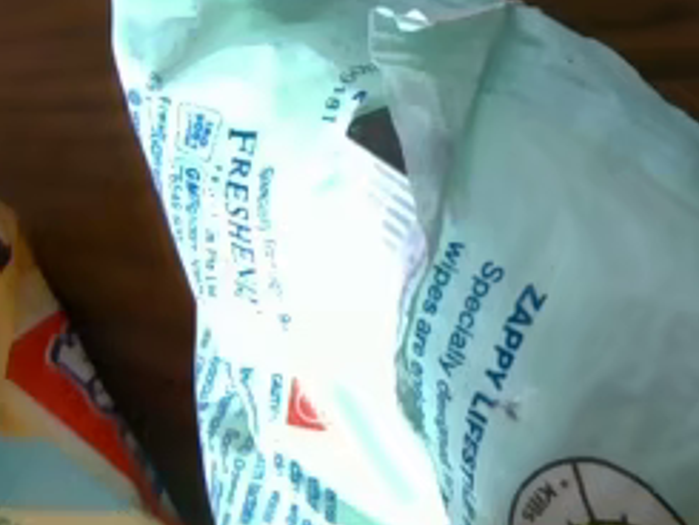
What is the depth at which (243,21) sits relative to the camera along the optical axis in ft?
0.280

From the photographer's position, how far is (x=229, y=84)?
8.6 cm

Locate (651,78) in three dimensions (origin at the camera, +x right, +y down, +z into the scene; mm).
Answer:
(27, -17, 81)

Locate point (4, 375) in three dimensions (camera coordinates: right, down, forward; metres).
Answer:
(-0.050, 0.017, 0.146)

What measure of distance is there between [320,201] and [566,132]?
2.4cm

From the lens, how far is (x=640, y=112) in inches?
2.55

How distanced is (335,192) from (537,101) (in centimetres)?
2.0

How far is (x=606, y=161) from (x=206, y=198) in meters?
0.042

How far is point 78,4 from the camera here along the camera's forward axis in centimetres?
14.3

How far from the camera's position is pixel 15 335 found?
0.148 m

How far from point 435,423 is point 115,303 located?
106mm

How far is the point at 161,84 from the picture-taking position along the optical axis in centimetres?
9.1

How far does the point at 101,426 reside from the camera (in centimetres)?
15.9

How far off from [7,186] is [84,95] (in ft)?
0.120

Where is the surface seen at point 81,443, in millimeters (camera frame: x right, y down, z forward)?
(-41, 29, 155)

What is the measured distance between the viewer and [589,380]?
0.059m

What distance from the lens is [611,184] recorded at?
0.197 feet
